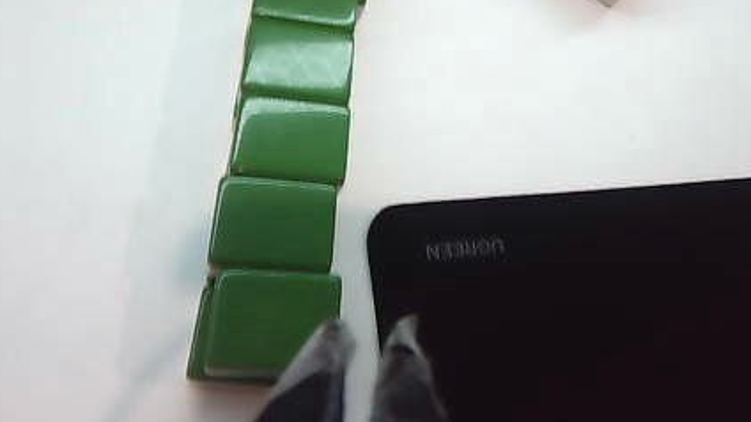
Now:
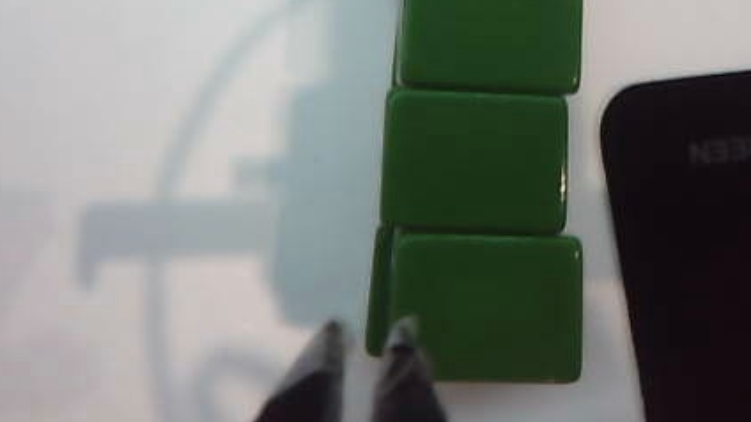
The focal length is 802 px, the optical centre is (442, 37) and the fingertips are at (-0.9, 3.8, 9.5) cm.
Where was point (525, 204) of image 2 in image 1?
[307, 251]
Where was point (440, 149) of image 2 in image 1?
[253, 216]
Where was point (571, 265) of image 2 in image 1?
[334, 291]
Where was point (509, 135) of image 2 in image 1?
[298, 208]
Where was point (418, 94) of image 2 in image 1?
[241, 182]
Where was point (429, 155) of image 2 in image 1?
[246, 219]
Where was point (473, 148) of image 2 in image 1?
[275, 215]
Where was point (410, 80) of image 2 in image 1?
[236, 172]
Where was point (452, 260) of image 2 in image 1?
[256, 288]
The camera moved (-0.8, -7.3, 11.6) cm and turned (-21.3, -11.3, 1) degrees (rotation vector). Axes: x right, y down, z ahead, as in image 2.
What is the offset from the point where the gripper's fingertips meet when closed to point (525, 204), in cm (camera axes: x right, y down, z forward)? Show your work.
In image 1: (307, 251)
Lens distortion: small
Without the rotation = (307, 251) rotated by (21.3, 11.3, -1) degrees = (471, -53)
Shift in y = -53 − 204 = -257 px
Pixels from centre = -53 − 37 = -90 px
Depth = (focal length × move down − pixels from centre × move ahead) / shift = (802 × (-7.3) − (-90) × 11.6) / (-257) = (-5854.6 − (-1044)) / (-257) = -4810.6 / (-257) = 18.7 cm
Right of the camera = (x − centre x) × depth / focal length = (525 − 442) × 18.7 / 802 = 1.9 cm
Down from the camera = (y − centre y) × depth / focal length = (204 − 37) × 18.7 / 802 = 3.9 cm
Offset = (right, down, depth) − fingertips = (1.9, 3.9, 18.7) − (-0.9, 3.8, 9.5) = (2.8, 0.1, 9.2) cm
Between the fingers? no
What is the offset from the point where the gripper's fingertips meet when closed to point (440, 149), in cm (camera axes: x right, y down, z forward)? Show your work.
In image 1: (253, 216)
Lens distortion: small
Without the rotation = (253, 216) rotated by (21.3, 11.3, -1) degrees = (418, -86)
Shift in y = -86 − 149 = -235 px
Pixels from centre = -86 − 37 = -123 px
Depth = (focal length × move down − pixels from centre × move ahead) / shift = (802 × (-7.3) − (-123) × 11.6) / (-235) = (-5854.6 − (-1426.8)) / (-235) = -4427.8 / (-235) = 18.8 cm
Right of the camera = (x − centre x) × depth / focal length = (440 − 442) × 18.8 / 802 = 0.0 cm
Down from the camera = (y − centre y) × depth / focal length = (149 − 37) × 18.8 / 802 = 2.6 cm
Offset = (right, down, depth) − fingertips = (0.0, 2.6, 18.8) − (-0.9, 3.8, 9.5) = (0.9, -1.2, 9.3) cm
Between the fingers? no
